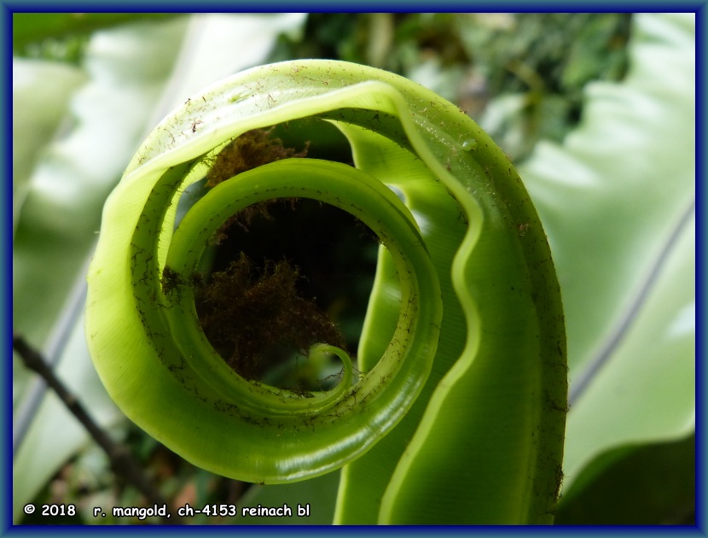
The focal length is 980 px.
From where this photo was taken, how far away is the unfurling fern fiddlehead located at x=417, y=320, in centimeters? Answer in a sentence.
The unfurling fern fiddlehead located at x=417, y=320 appears at a camera distance of 13.4 cm.
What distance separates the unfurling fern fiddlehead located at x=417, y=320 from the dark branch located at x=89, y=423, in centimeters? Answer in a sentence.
A string stretched from the unfurling fern fiddlehead located at x=417, y=320 to the dark branch located at x=89, y=423 would measure 8.9 cm.
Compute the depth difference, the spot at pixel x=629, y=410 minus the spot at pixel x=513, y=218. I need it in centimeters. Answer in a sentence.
Depth-wise, the spot at pixel x=629, y=410 exceeds the spot at pixel x=513, y=218 by 5.7 cm.
